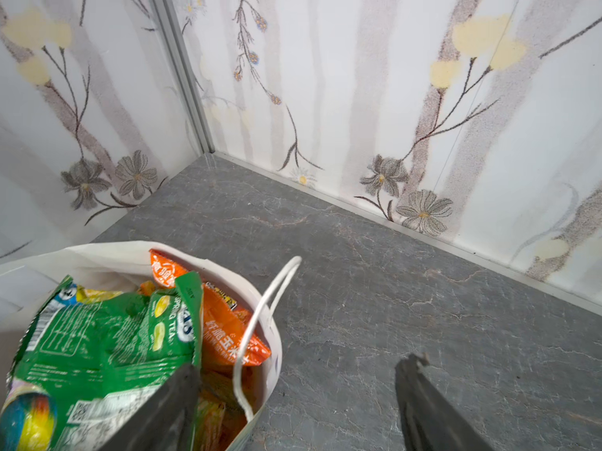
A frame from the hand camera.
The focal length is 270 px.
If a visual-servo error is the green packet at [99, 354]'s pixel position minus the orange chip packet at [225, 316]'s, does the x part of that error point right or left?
left
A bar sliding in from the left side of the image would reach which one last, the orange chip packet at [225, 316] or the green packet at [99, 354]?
the orange chip packet
